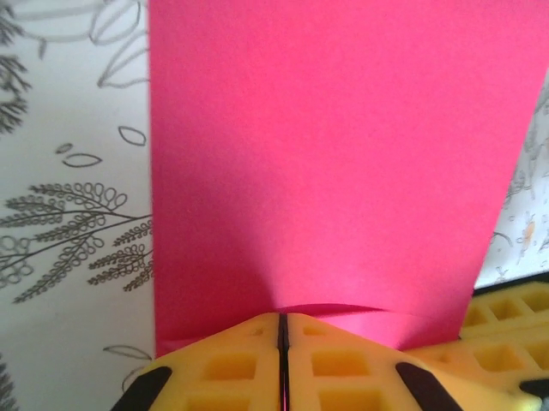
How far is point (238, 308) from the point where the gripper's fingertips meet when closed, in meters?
0.015

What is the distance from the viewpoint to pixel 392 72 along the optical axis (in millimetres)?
91

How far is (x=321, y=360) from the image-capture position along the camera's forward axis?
2.76 inches

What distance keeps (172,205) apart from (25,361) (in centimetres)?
4.2

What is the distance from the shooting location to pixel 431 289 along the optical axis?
122 millimetres

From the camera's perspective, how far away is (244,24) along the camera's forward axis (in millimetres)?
71

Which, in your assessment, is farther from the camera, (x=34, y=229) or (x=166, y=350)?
(x=166, y=350)

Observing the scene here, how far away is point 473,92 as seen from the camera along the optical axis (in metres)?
0.103

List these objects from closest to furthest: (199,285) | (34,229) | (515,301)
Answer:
(34,229), (199,285), (515,301)

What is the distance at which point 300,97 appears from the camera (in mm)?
83

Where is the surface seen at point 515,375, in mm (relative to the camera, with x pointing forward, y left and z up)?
(90, -65, -46)

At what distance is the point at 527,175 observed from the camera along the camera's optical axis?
0.624ft

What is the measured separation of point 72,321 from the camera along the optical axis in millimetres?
68

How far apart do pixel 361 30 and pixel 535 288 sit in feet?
0.351

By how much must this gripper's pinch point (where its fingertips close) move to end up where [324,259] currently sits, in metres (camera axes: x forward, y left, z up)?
(0.006, -0.012, 0.018)

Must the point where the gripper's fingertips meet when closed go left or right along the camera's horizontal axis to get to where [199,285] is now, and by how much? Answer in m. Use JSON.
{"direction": "left", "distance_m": 0.021}

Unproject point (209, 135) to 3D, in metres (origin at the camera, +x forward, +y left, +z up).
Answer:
(0.074, 0.015, 0.016)

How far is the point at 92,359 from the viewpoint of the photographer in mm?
72

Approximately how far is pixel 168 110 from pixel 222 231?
30 mm

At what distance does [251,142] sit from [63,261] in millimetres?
47

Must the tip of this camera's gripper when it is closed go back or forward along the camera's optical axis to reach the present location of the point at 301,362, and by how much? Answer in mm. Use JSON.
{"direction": "back", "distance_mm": 29}

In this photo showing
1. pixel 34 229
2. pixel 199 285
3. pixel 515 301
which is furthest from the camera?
pixel 515 301

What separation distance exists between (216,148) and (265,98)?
1.7cm

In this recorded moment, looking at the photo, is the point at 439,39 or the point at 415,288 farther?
the point at 415,288

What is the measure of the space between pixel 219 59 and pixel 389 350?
0.071 m

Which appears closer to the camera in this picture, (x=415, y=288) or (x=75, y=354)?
(x=75, y=354)

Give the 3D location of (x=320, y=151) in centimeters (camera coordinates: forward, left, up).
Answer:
(9.0, -1.2, 1.5)
